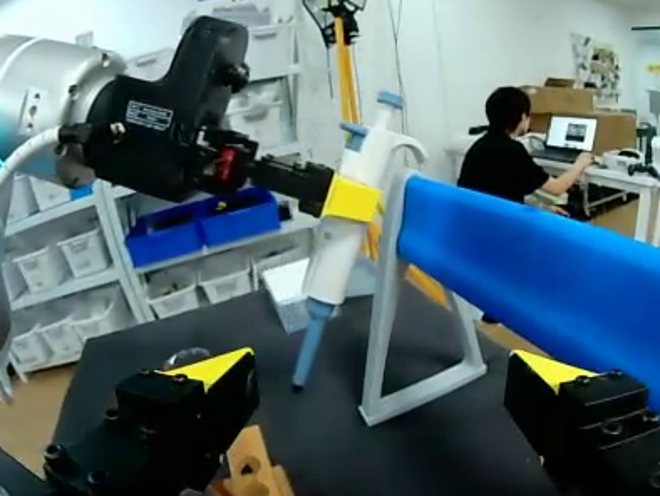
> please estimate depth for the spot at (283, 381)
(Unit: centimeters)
Maybe 46.9 centimeters.
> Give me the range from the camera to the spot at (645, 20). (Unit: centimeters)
Somewhere near 279.7 centimeters.
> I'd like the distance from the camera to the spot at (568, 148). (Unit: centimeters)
164.0 centimeters from the camera.
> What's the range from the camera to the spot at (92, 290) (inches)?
It's about 74.8 inches away.
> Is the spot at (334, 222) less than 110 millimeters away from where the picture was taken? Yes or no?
No
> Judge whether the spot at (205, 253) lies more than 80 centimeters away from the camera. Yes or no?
Yes
